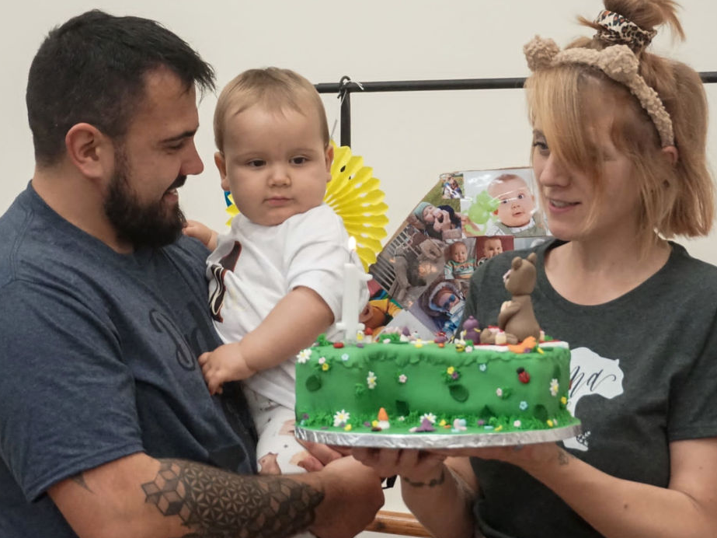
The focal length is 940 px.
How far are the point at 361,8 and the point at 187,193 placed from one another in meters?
0.87

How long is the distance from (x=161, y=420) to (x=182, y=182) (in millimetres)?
404

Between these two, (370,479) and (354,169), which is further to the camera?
(354,169)

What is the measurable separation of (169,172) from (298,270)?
271 millimetres

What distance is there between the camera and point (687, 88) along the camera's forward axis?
1446 mm

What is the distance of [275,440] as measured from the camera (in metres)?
1.60

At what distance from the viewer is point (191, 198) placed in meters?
3.28

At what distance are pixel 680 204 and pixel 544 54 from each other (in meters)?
0.32

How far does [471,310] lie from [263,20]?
187cm

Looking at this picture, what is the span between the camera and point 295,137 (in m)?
1.68

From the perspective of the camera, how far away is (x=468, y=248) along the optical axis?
206 centimetres

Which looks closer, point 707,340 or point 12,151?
point 707,340

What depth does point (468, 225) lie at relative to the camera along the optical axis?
205cm

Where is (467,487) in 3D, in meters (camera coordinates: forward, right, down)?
(1.57, 0.18, 0.36)

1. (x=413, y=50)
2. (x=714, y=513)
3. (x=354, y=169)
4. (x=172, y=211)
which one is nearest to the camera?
(x=714, y=513)

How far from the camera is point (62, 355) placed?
130 cm

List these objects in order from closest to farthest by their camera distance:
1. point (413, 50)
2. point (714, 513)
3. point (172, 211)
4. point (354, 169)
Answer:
point (714, 513) < point (172, 211) < point (354, 169) < point (413, 50)

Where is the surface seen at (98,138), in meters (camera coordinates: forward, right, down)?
(1.47, -0.40, -0.20)

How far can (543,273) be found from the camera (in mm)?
1543

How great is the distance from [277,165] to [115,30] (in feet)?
1.20

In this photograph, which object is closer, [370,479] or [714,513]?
[714,513]

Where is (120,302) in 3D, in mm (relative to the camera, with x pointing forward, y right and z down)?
(1427, -361, 50)

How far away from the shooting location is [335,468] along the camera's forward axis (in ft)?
5.16
